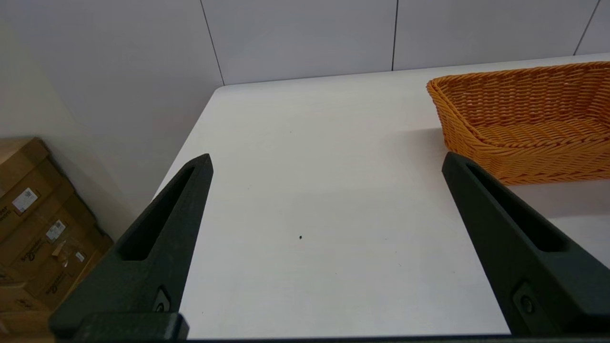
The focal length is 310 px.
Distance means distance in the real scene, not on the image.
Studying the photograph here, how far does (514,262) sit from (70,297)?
107 mm

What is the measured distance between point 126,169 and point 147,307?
96.4 cm

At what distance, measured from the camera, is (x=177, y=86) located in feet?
2.376

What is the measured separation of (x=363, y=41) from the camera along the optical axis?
661mm

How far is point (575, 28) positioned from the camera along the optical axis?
25.44 inches

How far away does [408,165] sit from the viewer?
0.452 m

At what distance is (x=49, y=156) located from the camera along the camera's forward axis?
0.870 metres

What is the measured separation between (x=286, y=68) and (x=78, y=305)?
69.3 cm

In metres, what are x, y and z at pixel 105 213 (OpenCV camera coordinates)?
(-0.687, 0.126, 1.025)

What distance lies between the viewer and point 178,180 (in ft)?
0.334

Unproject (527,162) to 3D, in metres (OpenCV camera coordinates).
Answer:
(0.251, -0.015, 0.351)

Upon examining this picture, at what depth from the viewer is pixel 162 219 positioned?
90 mm

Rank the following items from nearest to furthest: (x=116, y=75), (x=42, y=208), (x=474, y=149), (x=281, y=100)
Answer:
(x=474, y=149) < (x=281, y=100) < (x=116, y=75) < (x=42, y=208)

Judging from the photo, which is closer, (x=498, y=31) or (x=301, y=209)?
(x=301, y=209)

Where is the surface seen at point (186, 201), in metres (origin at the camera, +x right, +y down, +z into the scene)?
(-0.038, 0.008, 0.094)

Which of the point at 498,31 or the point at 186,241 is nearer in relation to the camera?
the point at 186,241

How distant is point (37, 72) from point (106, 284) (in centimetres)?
90.4

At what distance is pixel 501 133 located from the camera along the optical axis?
47.3 cm

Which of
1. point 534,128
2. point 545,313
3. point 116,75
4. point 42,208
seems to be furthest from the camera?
point 42,208

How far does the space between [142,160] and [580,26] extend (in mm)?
1100

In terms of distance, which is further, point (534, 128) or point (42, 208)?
point (42, 208)

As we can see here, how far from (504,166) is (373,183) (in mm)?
158

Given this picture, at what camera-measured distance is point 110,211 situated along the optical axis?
1019 millimetres
